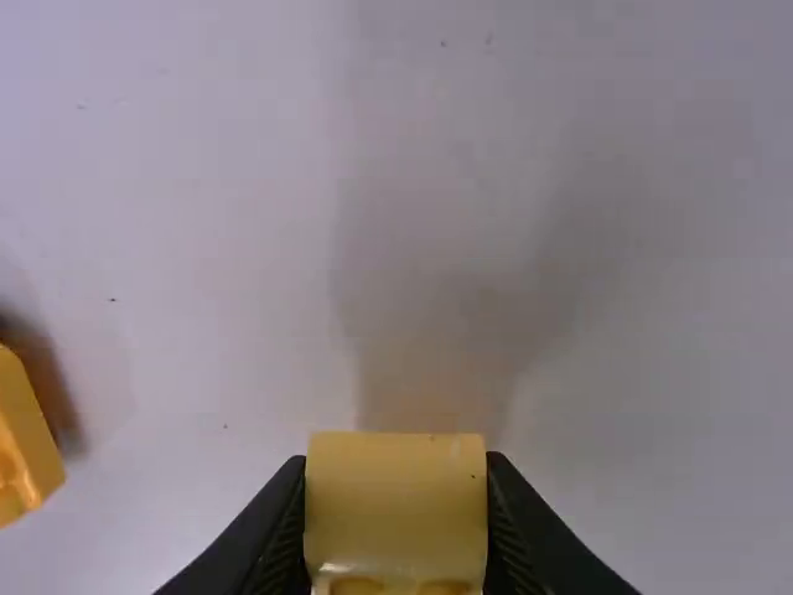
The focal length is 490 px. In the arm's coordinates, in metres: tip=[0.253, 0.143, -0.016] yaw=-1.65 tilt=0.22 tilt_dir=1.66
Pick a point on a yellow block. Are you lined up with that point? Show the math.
Yellow block: pixel (397, 502)
Where the gripper would land: (401, 481)
Offset right in the image ≈ 0.002 m
Offset up in the image ≈ 0.006 m, after correcting for the viewing angle (in raw pixels, the point is below the landing spot)
Image right, in the arm's axes = (cos(yaw), sin(yaw)) = (cos(-1.65), sin(-1.65)) = (-0.079, -0.997)
Image up, in the arm's axes = (-sin(yaw), cos(yaw)) = (0.997, -0.079)
Move = offset right × image right + offset up × image up = 0.002 × (-0.079, -0.997) + 0.006 × (0.997, -0.079) = (0.006, -0.002) m
New position = tip + move = (0.253, 0.143) + (0.006, -0.002) = (0.259, 0.141) m
Distance to move = √(0.006² + (-0.002)²) = 0.006 m
Lined up (within 0.02 m)? 0.006 < 0.02, so yes
